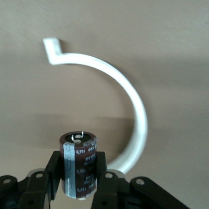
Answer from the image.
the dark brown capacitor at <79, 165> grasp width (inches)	1.0
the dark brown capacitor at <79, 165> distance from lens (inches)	5.3
